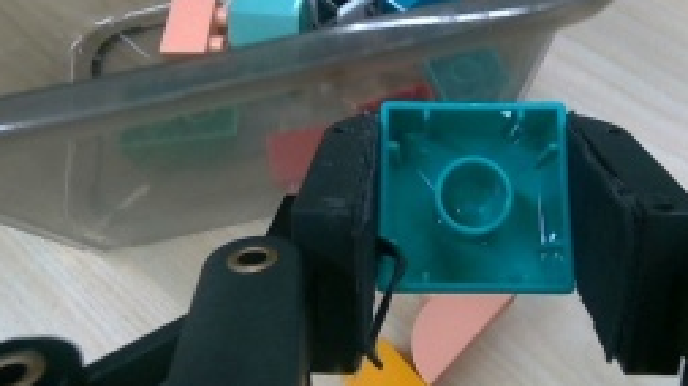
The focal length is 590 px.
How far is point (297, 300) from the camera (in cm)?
6.3
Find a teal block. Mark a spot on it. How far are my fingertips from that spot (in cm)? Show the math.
Where the fingertips would meet: at (467, 156), depth: about 11.2 cm
Teal block: at (474, 199), depth: about 10.3 cm
Ahead = object depth - fingertip depth = 10.3 - 11.2 = -0.9 cm
Right of the fingertips: about 0.1 cm
Down from the fingertips: about 0.7 cm
Straight-line distance = sqrt(ahead^2 + right^2 + down^2) = sqrt((-0.9)^2 + 0.1^2 + 0.7^2) = 1.1 cm
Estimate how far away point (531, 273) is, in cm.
9.6
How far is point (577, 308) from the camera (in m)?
0.232
